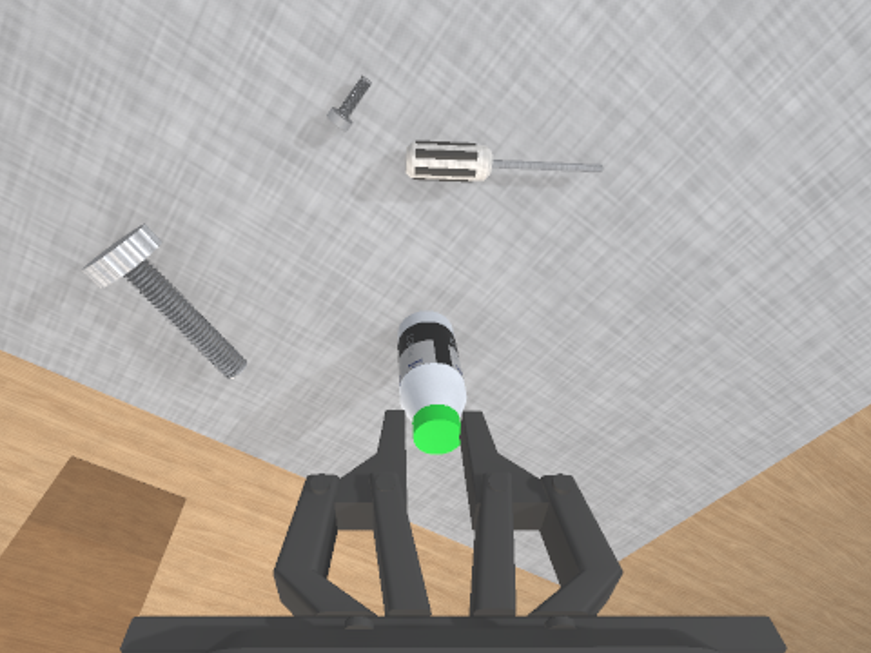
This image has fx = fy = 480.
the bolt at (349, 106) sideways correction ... left: 3.7 cm
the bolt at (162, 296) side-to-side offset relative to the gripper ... left: 16.8 cm
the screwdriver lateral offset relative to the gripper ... right: 3.5 cm
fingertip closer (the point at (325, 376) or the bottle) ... the bottle
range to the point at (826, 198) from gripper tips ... 36.1 cm
